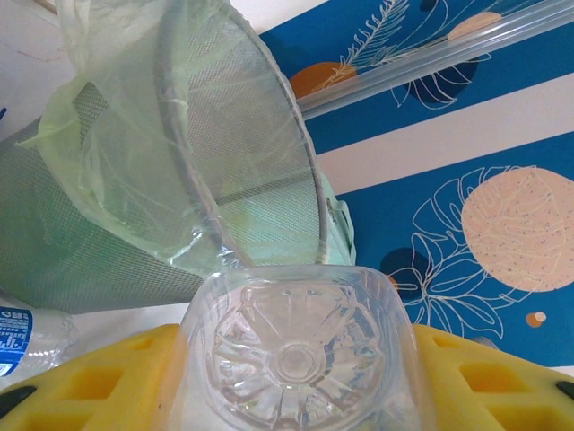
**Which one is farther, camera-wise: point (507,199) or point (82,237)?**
Point (507,199).

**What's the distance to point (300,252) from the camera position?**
377 millimeters.

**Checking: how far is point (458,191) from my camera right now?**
730 millimeters.

